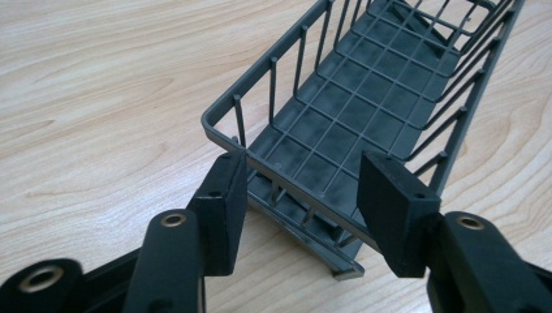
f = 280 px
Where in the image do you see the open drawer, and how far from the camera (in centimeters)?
No open drawer in this image
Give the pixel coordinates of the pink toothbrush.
Not in view
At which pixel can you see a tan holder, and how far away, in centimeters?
No tan holder visible
